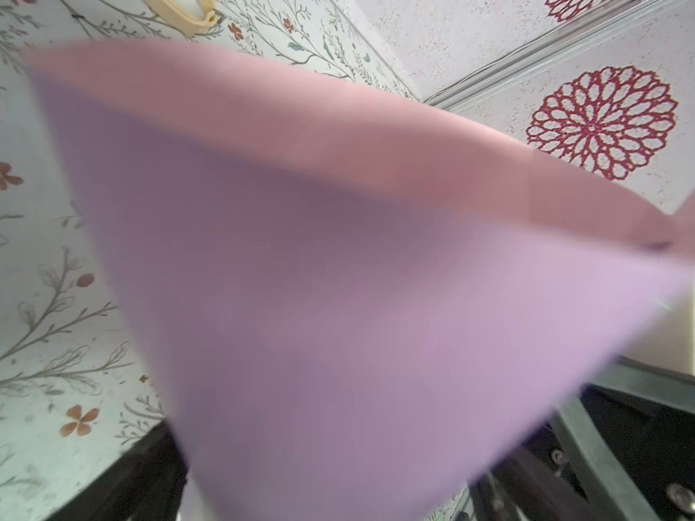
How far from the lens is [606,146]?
56.7 centimetres

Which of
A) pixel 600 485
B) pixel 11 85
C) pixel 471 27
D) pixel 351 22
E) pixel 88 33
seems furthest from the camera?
pixel 471 27

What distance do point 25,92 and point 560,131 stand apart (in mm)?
769

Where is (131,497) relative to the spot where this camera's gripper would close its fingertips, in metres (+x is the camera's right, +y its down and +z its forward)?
(-0.042, 0.000, -0.031)

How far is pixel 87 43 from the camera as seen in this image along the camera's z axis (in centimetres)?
16.3

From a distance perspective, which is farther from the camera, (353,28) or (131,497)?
(353,28)

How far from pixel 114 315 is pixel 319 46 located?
36.8cm

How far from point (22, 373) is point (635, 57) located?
86.5 centimetres

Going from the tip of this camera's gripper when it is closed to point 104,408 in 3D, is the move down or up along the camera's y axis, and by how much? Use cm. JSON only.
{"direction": "down", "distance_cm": 2.2}

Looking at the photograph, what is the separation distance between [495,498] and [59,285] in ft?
0.650

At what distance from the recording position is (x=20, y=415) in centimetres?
12.0

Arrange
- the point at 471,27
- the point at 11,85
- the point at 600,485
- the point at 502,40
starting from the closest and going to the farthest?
the point at 600,485 < the point at 11,85 < the point at 471,27 < the point at 502,40

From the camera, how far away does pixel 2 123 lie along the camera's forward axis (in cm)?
12.9

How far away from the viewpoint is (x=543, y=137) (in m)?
0.624

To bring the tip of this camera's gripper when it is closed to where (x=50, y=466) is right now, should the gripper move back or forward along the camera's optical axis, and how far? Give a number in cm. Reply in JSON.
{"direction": "forward", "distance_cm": 3.1}

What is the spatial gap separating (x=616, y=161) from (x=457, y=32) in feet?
1.203

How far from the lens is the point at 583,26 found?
1.875 feet

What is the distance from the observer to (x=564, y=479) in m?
0.146

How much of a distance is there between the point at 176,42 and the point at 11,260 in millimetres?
176

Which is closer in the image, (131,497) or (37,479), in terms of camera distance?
(131,497)

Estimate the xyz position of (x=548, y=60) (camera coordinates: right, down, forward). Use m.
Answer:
(0.406, -0.379, 0.616)

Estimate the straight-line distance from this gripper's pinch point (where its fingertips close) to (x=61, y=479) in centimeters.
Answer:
13.9

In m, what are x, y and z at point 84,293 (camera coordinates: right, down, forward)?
(-0.138, 0.016, 0.145)

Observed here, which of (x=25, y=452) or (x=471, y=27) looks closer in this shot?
(x=25, y=452)

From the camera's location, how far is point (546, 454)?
0.154 meters

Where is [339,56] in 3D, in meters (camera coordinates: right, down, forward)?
(-0.012, -0.267, 0.405)

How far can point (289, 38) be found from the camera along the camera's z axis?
0.321 metres
